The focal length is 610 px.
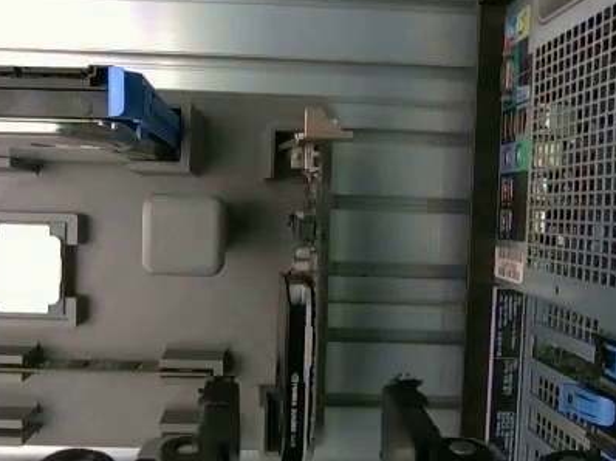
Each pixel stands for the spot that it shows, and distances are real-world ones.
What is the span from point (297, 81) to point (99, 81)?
0.17 m

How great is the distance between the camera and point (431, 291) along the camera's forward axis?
0.37 m

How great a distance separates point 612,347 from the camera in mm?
231

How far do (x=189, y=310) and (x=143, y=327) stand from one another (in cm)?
2.9

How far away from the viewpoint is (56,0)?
349mm

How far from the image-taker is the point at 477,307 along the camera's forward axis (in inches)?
13.98

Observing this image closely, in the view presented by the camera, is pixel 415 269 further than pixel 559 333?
Yes

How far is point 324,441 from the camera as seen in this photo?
369 millimetres

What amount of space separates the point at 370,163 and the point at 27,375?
0.23 m

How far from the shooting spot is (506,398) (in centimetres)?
35.7

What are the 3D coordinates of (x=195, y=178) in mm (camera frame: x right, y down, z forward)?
(-65, -30, 352)

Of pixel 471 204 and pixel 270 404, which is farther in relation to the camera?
pixel 471 204

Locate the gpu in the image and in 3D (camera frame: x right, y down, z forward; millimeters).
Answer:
(299, 355), at (-4, 58, 284)

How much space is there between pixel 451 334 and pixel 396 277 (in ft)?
0.16

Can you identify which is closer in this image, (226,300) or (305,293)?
(305,293)

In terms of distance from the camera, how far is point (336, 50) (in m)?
0.36

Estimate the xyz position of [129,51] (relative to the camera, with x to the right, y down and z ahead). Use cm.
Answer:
(-10.5, -10.5, 35.2)

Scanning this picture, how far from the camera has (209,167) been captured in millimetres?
353
